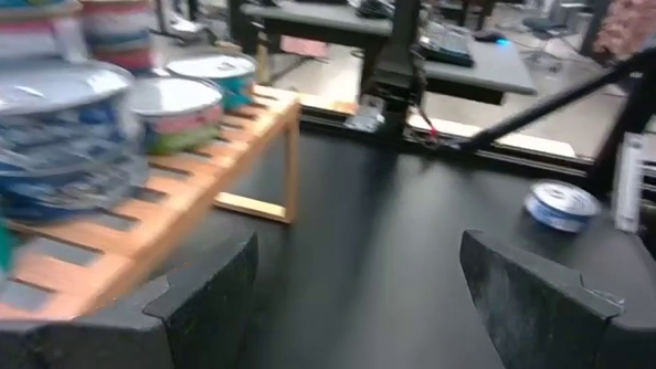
What's the camera depth reading for the spot at (x=379, y=280)? Give it in cm. Answer: 40
which is nearer, the spot at (x=328, y=281) or the spot at (x=377, y=158) Answer: spot at (x=328, y=281)
the depth at the spot at (x=51, y=30)? Give it in cm. Answer: 25
Verify: the spot at (x=42, y=125) has smaller depth from the camera than the spot at (x=580, y=127). (yes/no) Answer: Yes
What is the direct line distance between the spot at (x=328, y=281) and the spot at (x=377, y=158)? Give it in cm. Answer: 29
